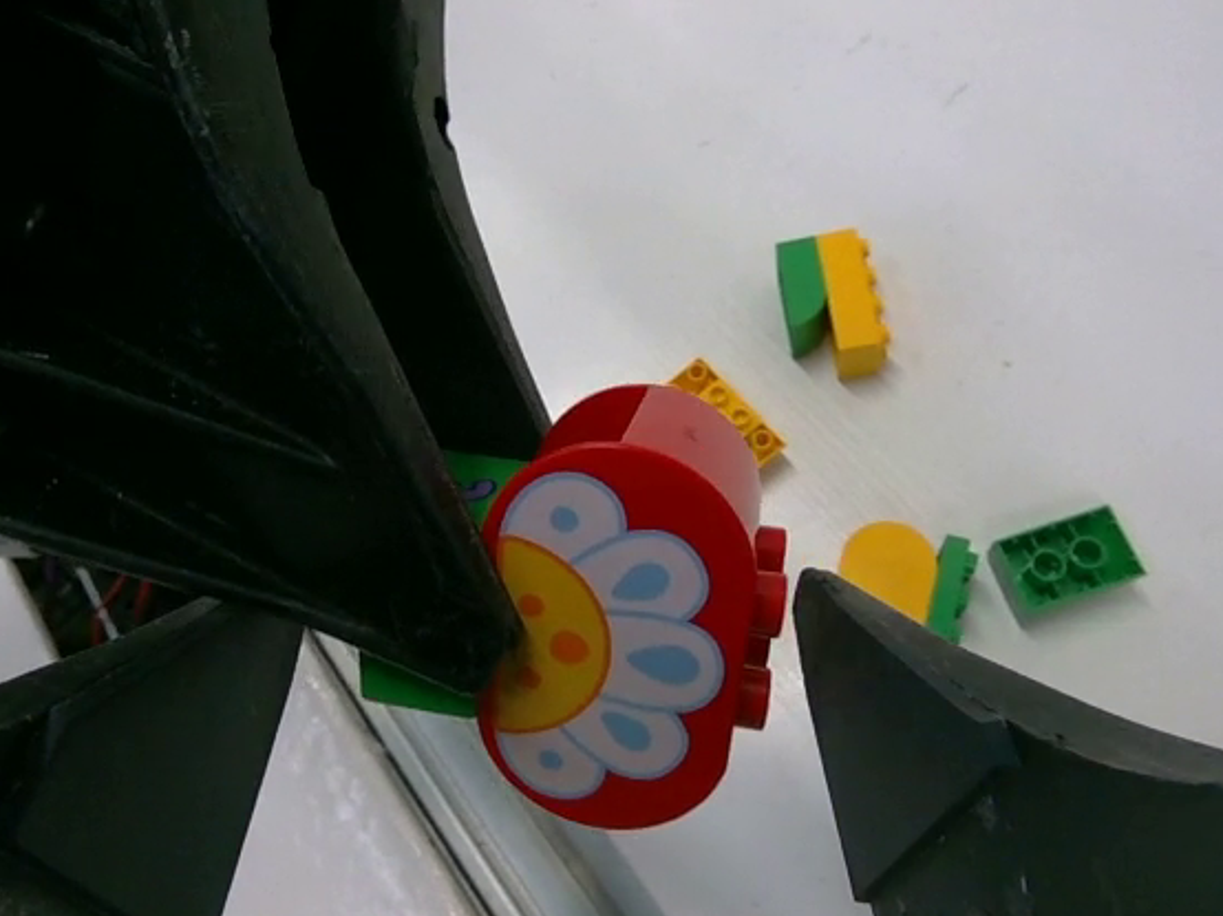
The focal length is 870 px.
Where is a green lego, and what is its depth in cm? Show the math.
Location: (1067, 561)
Endpoints: (1000, 584), (1127, 538)
Size in pixels = √((1127 − 1000)² + (584 − 538)²) = 135 px
Actual size ≈ 5.2 cm
Distance from the camera = focal length × actual size / size in pixels = 870 × 5.2 / 135 = 33.5 cm
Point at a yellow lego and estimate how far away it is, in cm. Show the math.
Location: (855, 307)
Endpoints: (844, 230), (867, 374)
Size in pixels = √((867 − 844)² + (374 − 230)²) = 146 px
Actual size ≈ 7.0 cm
Distance from the camera = focal length × actual size / size in pixels = 870 × 7.0 / 146 = 41.7 cm
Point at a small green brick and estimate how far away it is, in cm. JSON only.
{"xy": [959, 563], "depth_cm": 34.9}
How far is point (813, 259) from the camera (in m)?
0.412
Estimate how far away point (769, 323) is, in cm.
44.0
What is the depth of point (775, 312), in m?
0.441
